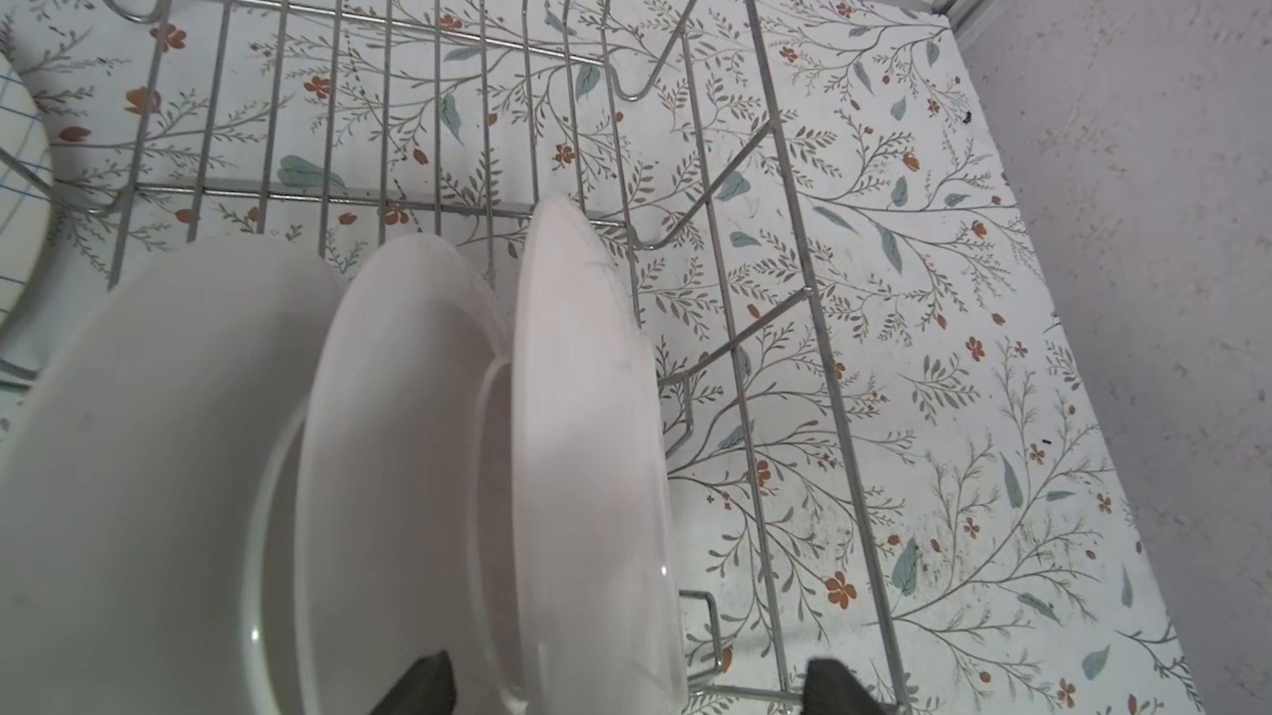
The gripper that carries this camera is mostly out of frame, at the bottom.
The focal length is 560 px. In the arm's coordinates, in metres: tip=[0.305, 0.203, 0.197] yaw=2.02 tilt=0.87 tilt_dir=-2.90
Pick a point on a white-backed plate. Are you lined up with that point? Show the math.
White-backed plate: at (600, 616)
Going straight down, the gripper lands at: (610, 684)
Gap right in the picture ≈ -0.002 m
Gap up in the picture ≈ 0.011 m
Picture right, in the arm's axes = (cos(yaw), sin(yaw)) = (cos(2.02), sin(2.02)) = (-0.434, 0.901)
Picture up, in the arm's axes = (-sin(yaw), cos(yaw)) = (-0.901, -0.434)
Move = gap right * picture right + gap up * picture up = -0.002 * (-0.434, 0.901) + 0.011 * (-0.901, -0.434) = (-0.009, -0.007) m
Goal = tip + move = (0.305, 0.203) + (-0.009, -0.007) = (0.296, 0.196) m
Distance to move = sqrt((-0.009)^2 + (-0.007)^2) = 0.011 m
Lined up (within 0.02 m)? 0.011 < 0.02, so yes
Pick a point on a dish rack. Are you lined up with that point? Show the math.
Dish rack: at (489, 42)
Going straight down, the gripper lands at: (610, 684)
Gap right in the picture ≈ -0.048 m
Gap up in the picture ≈ 0.328 m
Picture right, in the arm's axes = (cos(yaw), sin(yaw)) = (cos(2.02), sin(2.02)) = (-0.434, 0.901)
Picture up, in the arm's axes = (-sin(yaw), cos(yaw)) = (-0.901, -0.434)
Move = gap right * picture right + gap up * picture up = -0.048 * (-0.434, 0.901) + 0.328 * (-0.901, -0.434) = (-0.275, -0.186) m
Goal = tip + move = (0.305, 0.203) + (-0.275, -0.186) = (0.030, 0.017) m
Distance to move = sqrt((-0.275)^2 + (-0.186)^2) = 0.332 m
Lined up (within 0.02 m)? 0.332 >= 0.02, so no
